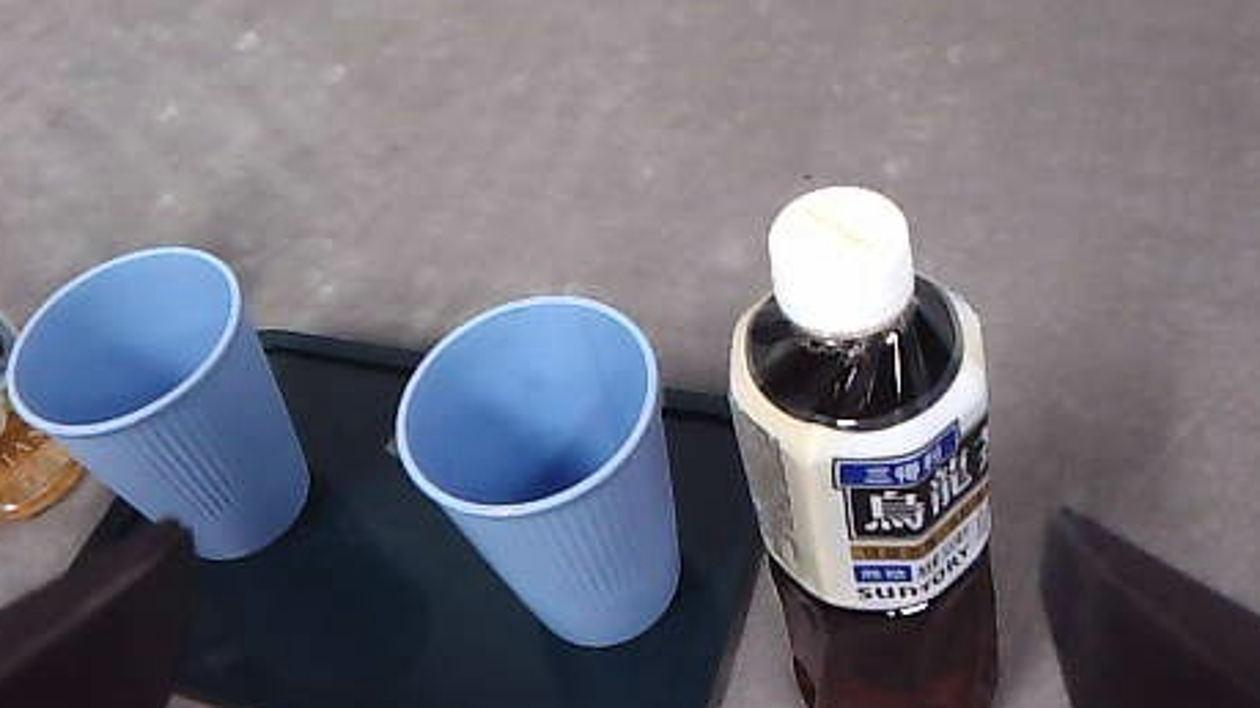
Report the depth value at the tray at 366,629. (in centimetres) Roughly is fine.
45 centimetres
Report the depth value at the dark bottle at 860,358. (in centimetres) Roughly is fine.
27 centimetres
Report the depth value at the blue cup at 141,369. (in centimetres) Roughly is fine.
47 centimetres
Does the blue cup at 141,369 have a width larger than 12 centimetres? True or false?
false
